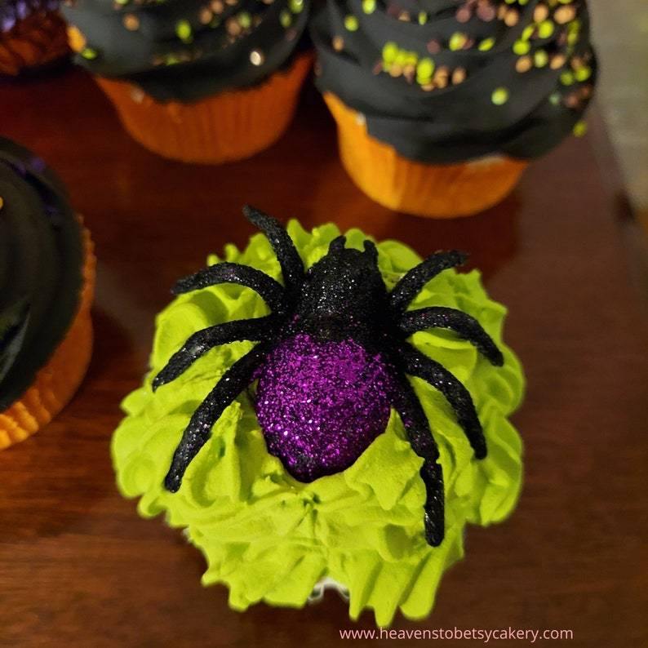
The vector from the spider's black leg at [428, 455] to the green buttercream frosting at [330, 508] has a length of 2.2 cm.
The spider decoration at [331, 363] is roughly 5.4 cm across.
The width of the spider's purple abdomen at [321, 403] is 2.6 cm.
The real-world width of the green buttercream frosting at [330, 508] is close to 7.9 cm.
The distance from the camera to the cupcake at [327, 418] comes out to 20.8 cm.
